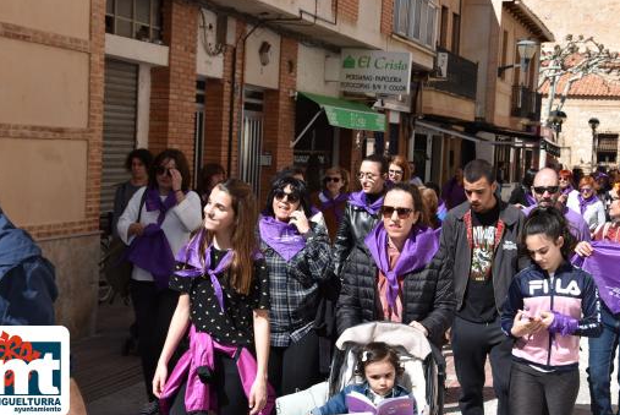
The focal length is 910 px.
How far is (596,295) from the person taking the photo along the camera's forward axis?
5.25 m

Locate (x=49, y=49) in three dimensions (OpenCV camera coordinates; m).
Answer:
(-2.50, -1.52, 8.80)

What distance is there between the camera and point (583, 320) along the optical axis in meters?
5.20

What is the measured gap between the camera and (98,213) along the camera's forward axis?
9707 millimetres

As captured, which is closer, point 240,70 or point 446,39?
point 240,70

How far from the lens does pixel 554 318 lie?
5088 millimetres

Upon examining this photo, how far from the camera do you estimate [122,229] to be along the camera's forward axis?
23.4 ft

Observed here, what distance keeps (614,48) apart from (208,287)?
55255mm

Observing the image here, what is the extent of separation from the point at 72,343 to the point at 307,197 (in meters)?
4.19

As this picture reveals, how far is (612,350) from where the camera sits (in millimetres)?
6367

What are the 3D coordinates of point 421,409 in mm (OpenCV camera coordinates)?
(579, 1050, 4760)

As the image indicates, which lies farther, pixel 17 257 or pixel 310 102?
pixel 310 102

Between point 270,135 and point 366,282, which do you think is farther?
point 270,135

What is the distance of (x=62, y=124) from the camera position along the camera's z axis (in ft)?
29.9

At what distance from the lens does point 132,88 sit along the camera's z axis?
1171 centimetres

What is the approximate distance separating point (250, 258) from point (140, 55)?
7.22 m

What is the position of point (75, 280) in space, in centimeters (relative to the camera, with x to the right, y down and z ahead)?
(-230, 72, 898)

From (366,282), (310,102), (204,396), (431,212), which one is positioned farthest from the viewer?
(310,102)

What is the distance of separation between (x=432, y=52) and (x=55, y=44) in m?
14.3

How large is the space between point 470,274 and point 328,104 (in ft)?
34.5

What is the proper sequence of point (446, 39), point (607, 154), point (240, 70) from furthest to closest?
point (607, 154) > point (446, 39) > point (240, 70)

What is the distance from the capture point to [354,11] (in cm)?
1651

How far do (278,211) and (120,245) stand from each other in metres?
2.60
